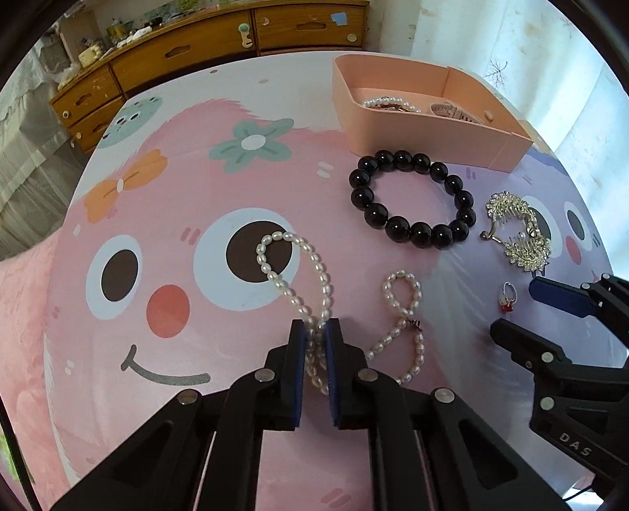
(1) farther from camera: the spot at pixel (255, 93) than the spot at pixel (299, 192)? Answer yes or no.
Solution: Yes
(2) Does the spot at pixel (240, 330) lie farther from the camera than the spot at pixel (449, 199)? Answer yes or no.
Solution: No
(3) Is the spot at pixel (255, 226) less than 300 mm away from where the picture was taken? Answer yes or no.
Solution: Yes
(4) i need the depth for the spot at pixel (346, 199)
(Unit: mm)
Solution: 166 mm
